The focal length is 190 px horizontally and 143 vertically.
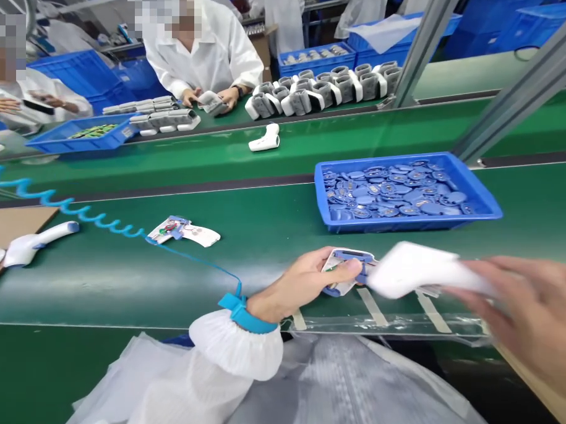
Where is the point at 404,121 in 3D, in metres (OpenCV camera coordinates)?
(0.380, -0.379, 0.601)

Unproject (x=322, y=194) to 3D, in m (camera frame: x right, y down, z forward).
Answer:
(0.069, -0.043, 0.342)

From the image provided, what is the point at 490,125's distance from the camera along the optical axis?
0.305 metres

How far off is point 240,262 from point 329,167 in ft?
1.013

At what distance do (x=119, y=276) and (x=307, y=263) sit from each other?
1.321ft

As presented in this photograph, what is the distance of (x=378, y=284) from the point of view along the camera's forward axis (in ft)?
0.738

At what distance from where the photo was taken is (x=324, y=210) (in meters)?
0.322

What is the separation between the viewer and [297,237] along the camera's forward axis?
37.3cm

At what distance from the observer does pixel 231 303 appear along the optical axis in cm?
24.0

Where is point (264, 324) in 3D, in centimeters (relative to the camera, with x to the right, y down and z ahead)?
(-2.2, 17.4, 23.0)

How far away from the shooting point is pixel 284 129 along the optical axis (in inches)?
27.69

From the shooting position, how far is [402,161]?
382mm

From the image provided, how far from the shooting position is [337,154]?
2.625 feet

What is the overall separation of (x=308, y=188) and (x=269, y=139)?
25.2cm

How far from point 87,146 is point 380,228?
0.956 meters

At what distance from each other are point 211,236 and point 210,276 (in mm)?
97

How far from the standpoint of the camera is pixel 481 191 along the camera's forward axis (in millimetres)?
306
